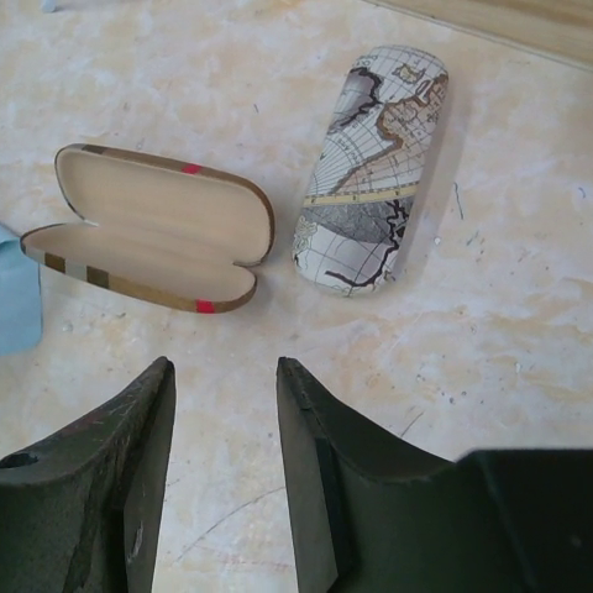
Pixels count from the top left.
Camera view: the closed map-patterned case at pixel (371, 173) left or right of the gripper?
right

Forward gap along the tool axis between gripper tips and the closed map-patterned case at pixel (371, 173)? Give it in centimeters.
14.8

